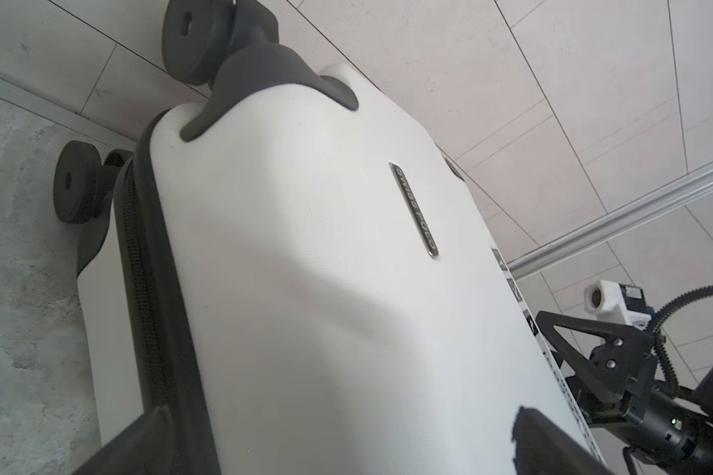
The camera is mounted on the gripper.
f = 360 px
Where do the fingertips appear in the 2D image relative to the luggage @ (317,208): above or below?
below

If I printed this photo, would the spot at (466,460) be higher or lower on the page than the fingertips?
lower

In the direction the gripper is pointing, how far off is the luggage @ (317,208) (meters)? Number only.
0.070

